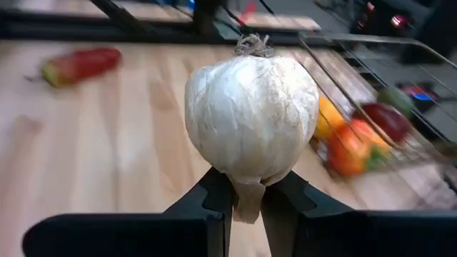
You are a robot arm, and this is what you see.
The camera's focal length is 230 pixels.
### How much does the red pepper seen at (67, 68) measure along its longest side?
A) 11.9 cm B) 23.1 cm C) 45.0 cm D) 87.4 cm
A)

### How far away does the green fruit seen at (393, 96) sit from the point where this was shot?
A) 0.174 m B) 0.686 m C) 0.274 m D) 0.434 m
D)

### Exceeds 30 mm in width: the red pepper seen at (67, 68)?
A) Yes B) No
A)

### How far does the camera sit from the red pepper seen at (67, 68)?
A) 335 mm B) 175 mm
A)

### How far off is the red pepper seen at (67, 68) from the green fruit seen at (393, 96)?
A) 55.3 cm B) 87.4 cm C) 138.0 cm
A)

